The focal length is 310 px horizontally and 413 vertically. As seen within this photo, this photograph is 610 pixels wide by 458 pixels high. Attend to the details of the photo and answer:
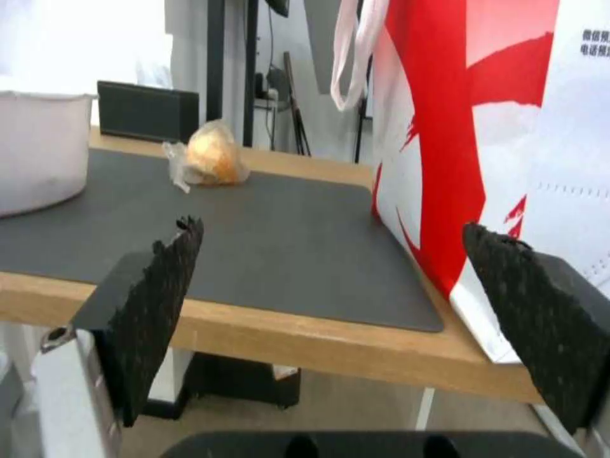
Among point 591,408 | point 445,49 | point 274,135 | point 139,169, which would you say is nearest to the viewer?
point 591,408

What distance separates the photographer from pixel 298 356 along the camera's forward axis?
24.2 cm

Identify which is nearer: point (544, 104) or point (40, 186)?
point (544, 104)

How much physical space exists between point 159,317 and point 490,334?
224 mm

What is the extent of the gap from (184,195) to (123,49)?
59.4cm

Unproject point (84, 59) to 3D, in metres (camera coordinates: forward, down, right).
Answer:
(0.841, -0.352, -0.615)

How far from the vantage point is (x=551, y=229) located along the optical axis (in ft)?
0.66

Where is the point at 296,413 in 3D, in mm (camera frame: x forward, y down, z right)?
(1194, 534, -41)

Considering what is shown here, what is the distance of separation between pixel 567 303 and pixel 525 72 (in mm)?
159

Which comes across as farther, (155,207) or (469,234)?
(155,207)

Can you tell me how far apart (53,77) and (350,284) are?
0.99 metres

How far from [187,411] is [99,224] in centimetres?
97.3

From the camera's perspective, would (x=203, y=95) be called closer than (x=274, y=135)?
Yes

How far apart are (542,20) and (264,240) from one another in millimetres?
286

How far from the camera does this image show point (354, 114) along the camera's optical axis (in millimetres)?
2933

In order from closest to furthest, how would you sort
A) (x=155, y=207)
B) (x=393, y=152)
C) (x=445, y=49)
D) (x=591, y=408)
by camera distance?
1. (x=591, y=408)
2. (x=445, y=49)
3. (x=393, y=152)
4. (x=155, y=207)

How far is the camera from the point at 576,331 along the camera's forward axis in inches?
3.00

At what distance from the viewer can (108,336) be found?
0.236 ft

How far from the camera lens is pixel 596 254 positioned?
0.20 m

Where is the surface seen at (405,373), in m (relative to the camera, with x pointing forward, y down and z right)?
(0.237, 0.083, 0.076)

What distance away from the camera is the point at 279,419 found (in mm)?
1163

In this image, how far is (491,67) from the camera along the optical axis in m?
0.20

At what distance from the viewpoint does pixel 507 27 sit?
0.639ft
